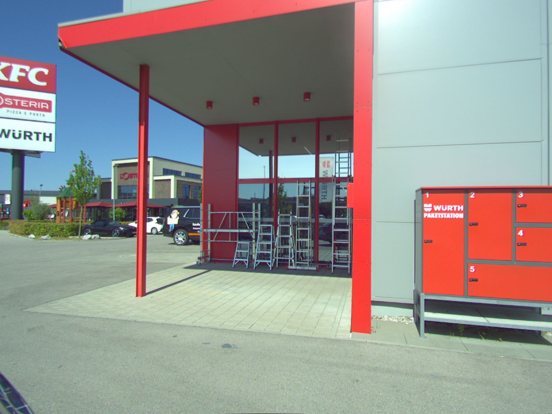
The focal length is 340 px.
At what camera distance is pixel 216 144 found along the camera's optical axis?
1016cm

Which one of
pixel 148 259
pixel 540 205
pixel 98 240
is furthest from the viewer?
pixel 98 240

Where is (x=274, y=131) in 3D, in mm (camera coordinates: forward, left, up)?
(9602, 50, 2044)

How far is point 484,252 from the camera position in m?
3.80

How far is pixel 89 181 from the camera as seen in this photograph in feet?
76.6

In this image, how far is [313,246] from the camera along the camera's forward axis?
32.9 ft

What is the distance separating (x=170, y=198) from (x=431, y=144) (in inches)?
1723

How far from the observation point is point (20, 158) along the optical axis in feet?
133

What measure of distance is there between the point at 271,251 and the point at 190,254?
5.42 metres

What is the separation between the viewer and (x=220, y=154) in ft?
33.2

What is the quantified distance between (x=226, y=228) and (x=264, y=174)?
6.12 ft

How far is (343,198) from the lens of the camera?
945cm

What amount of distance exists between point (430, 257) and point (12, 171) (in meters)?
49.2

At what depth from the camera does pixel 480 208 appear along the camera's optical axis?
3823 millimetres

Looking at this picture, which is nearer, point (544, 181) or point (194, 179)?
point (544, 181)

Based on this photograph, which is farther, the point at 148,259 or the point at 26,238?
the point at 26,238

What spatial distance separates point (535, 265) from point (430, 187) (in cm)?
128

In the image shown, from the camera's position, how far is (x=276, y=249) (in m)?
8.97

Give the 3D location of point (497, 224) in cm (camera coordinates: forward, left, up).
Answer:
(377, -239, -18)

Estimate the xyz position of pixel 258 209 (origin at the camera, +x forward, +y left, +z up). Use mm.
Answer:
(9557, 487, -69)

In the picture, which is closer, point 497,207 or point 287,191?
point 497,207

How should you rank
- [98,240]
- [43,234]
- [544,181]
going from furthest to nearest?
[43,234]
[98,240]
[544,181]

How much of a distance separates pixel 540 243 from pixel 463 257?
746 mm
